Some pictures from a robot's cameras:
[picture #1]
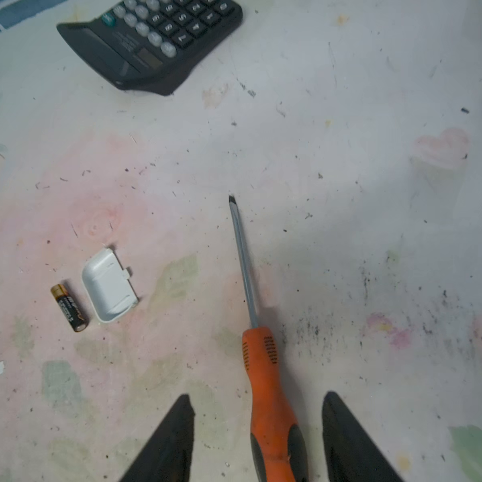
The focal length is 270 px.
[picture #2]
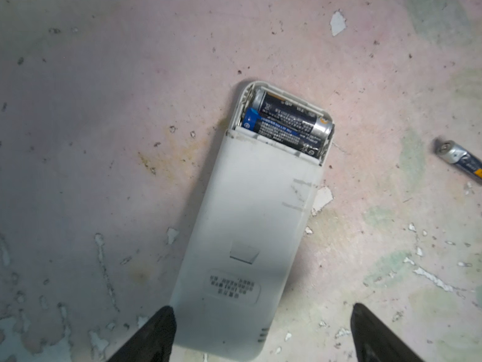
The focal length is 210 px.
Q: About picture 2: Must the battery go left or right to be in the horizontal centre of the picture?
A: Left.
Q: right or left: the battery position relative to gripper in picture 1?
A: Left.
